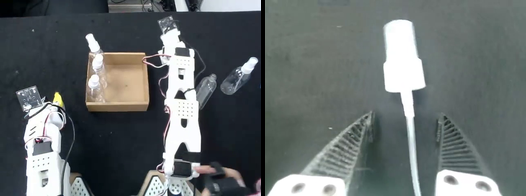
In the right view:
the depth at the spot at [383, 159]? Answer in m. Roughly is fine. 0.14 metres
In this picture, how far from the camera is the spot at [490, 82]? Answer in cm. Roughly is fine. 15 centimetres
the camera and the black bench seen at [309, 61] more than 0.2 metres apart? no
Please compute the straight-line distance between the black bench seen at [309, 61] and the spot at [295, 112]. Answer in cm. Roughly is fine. 4 centimetres
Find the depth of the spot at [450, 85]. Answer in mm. 145 millimetres
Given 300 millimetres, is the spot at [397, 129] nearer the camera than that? yes
